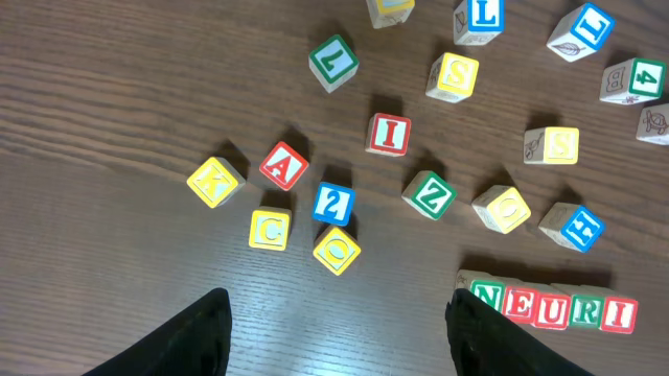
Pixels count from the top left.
How far does the blue-framed block at pixel 328,217 lie from the point of view of this shot?
1) 274mm
2) 126mm
3) 597mm
Answer:
1
Are my fingertips within 350mm of the green-faced cube at pixel 332,61?
1) No
2) Yes
Answer:
2
How far is the yellow block at pixel 338,250 in front of your fingers, counting only the gripper's forward direction?
1) 539mm
2) 155mm
3) 1004mm
4) 289mm
Answer:
2
Estimate how far the blue-framed block at pixel 328,217 sits to the left or right of the gripper tips. A rough figure will do.
Answer:
6mm left
